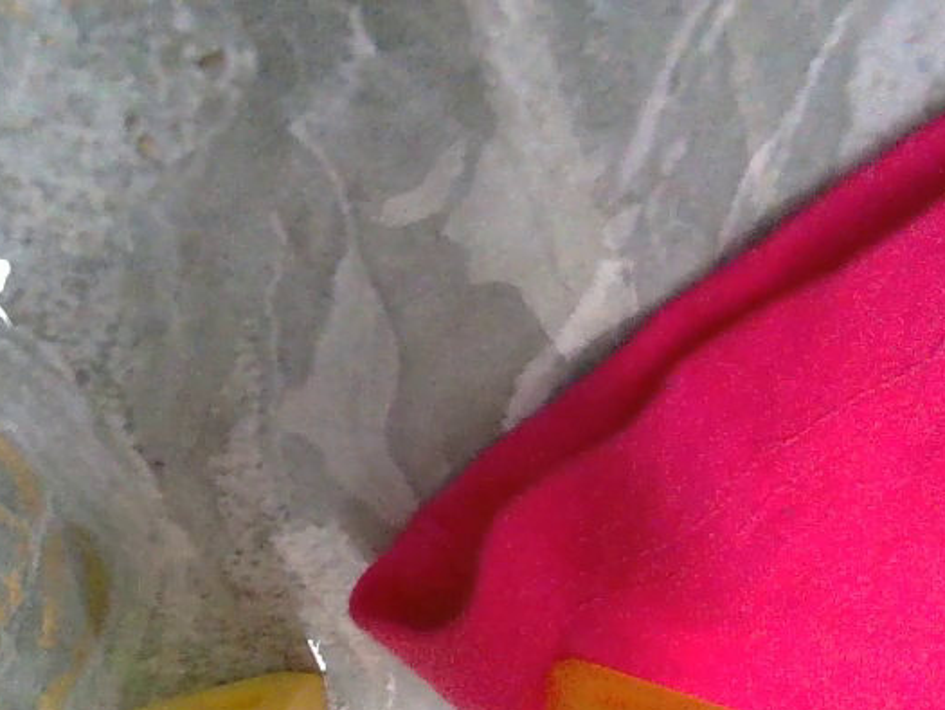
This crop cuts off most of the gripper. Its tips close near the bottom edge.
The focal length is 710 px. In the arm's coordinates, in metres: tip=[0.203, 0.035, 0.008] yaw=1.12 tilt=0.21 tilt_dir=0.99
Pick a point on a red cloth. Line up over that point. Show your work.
Red cloth: pixel (737, 521)
Where the gripper would land: (424, 696)
Offset right in the image ≈ 0.037 m
Offset up in the image ≈ 0.025 m
Image right, in the arm's axes = (cos(yaw), sin(yaw)) = (cos(1.12), sin(1.12)) = (0.436, 0.900)
Image up, in the arm's axes = (-sin(yaw), cos(yaw)) = (-0.900, 0.436)
Move = offset right · image right + offset up · image up = 0.037 · (0.436, 0.900) + 0.025 · (-0.900, 0.436) = (-0.006, 0.044) m
Goal = tip + move = (0.203, 0.035) + (-0.006, 0.044) = (0.197, 0.079) m
Distance to move = √((-0.006)² + 0.044²) = 0.044 m
Lined up already (within 0.02 m)? 0.044 ≥ 0.02, so no
